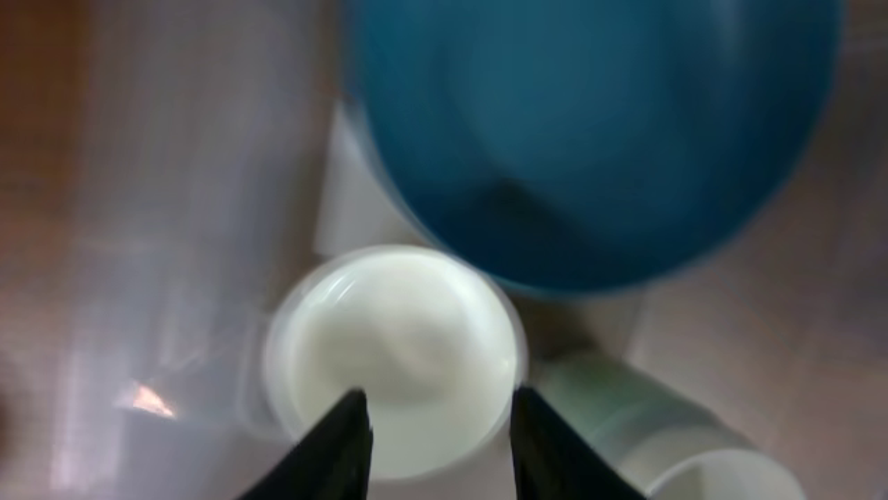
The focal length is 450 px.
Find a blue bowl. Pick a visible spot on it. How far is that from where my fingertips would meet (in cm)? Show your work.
Where the fingertips would meet: at (441, 411), depth ≈ 9.5 cm
Blue bowl: at (590, 124), depth ≈ 22.9 cm
Forward = object depth − fingertip depth = 22.9 − 9.5 = 13.4 cm
Right of the fingertips ≈ 7.5 cm
Down from the fingertips ≈ -9.8 cm
Total distance = √(forward² + right² + down²) = √(13.4² + 7.5² + (-9.8)²) = 18.2 cm
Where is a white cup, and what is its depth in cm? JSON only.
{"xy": [396, 327], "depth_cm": 26.1}
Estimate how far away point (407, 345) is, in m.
0.265
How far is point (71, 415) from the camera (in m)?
0.251
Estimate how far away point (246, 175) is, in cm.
23.7
